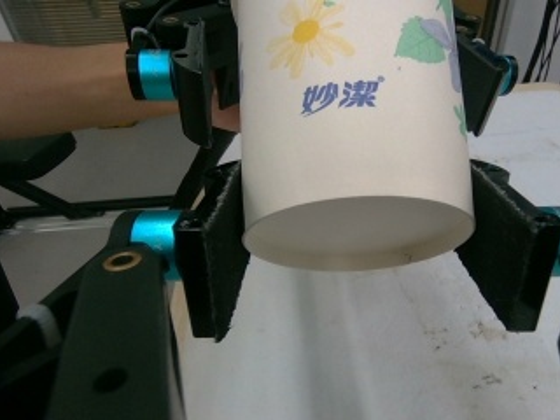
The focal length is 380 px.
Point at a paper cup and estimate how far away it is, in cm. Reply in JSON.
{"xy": [356, 182], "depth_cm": 6.8}
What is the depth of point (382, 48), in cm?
7.2
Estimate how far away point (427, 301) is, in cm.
24.3
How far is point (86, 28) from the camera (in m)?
2.016
